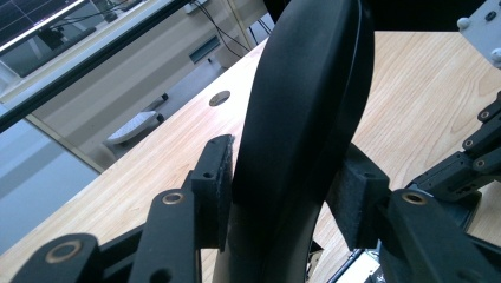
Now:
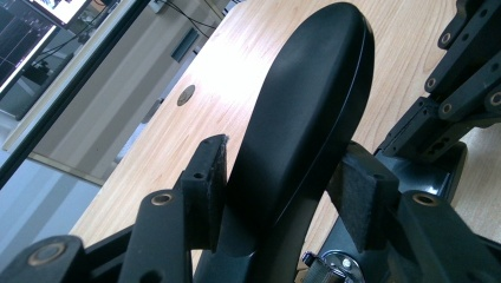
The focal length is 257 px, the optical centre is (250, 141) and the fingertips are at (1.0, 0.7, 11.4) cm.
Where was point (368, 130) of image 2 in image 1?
[400, 166]
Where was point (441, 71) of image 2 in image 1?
[478, 136]
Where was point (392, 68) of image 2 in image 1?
[425, 123]
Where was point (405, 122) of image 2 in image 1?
[443, 166]
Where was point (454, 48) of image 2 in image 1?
[490, 123]
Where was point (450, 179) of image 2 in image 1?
[469, 216]
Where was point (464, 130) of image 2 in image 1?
[488, 181]
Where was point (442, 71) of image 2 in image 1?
[479, 136]
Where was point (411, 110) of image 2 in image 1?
[449, 159]
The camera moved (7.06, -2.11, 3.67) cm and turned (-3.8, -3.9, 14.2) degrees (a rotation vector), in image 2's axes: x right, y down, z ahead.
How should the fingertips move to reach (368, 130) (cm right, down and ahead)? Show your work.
Match in image 1: (400, 166)
Lens distortion: small
Without the rotation = (400, 166) rotated by (3.8, 3.9, -14.2) degrees = (424, 108)
Disparity in x = 424 − 368 = 56 px
Pixels from centre = 424 − 250 = 174 px
Depth = (focal length × move right − pixels from centre × move ahead) / disparity = (257 × 7.06 − 174 × 3.67) / 56 = (1814.42 − 638.58) / 56 = 1175.84 / 56 = 21.0 cm
Right of the camera = (x − centre x) × depth / focal length = (368 − 250) × 21.0 / 257 = 9.6 cm
Down from the camera = (y − centre y) × depth / focal length = (130 − 141) × 21.0 / 257 = -0.9 cm
From the fingertips = (right, down, depth) − fingertips = (9.6, -0.9, 21.0) − (1.0, 0.7, 11.4) = (8.6, -1.6, 9.6) cm
Would the fingertips close on that exact spot? no
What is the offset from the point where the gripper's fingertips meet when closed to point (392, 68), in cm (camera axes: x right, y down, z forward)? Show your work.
Match in image 1: (425, 123)
Lens distortion: small
Without the rotation = (425, 123) rotated by (3.8, 3.9, -14.2) degrees = (441, 57)
Disparity in x = 441 − 392 = 49 px
Pixels from centre = 441 − 250 = 191 px
Depth = (focal length × move right − pixels from centre × move ahead) / disparity = (257 × 7.06 − 191 × 3.67) / 49 = (1814.42 − 700.97) / 49 = 1113.45 / 49 = 22.7 cm
Right of the camera = (x − centre x) × depth / focal length = (392 − 250) × 22.7 / 257 = 12.5 cm
Down from the camera = (y − centre y) × depth / focal length = (68 − 141) × 22.7 / 257 = -6.4 cm
From the fingertips = (right, down, depth) − fingertips = (12.5, -6.4, 22.7) − (1.0, 0.7, 11.4) = (11.5, -7.1, 11.3) cm
Would the fingertips close on that exact spot? no
